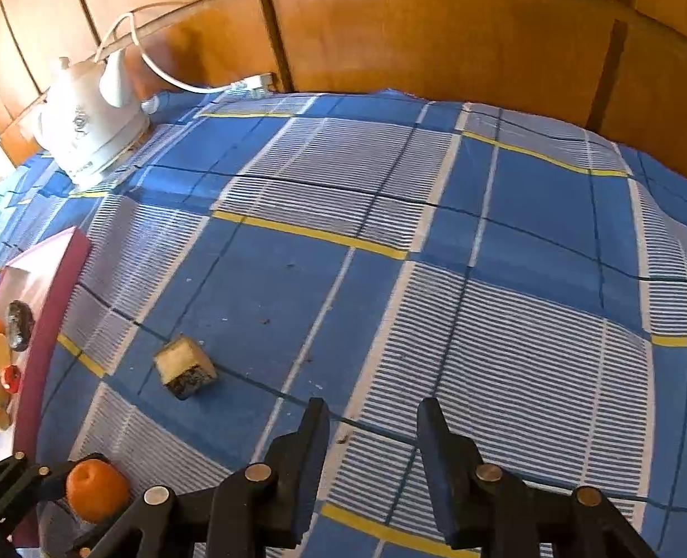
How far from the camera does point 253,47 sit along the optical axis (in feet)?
1.222

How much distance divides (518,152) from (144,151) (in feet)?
1.454

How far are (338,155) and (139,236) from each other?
0.195m

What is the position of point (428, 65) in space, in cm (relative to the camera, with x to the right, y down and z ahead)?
(8.9, -24.4, 32.5)

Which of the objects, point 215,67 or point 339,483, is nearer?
point 339,483

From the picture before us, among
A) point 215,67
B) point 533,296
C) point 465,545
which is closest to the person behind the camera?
point 465,545

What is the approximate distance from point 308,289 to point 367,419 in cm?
8.9

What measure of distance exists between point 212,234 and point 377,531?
0.769 feet

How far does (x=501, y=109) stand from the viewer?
1.025ft

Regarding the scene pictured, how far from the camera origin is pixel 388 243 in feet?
0.737

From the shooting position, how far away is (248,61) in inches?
15.46

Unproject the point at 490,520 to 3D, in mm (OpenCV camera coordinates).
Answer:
(31, 51, 55)

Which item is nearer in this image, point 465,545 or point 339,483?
point 465,545

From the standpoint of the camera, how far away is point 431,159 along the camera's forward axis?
10.59 inches

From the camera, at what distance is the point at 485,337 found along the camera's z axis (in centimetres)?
17.8

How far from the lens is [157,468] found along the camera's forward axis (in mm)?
159

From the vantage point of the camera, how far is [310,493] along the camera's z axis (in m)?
0.074

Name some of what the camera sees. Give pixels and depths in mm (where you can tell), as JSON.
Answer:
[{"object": "pink-rimmed tray", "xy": [54, 312]}, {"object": "dark rind", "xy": [185, 367], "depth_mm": 165}, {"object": "white kettle", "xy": [91, 128]}]
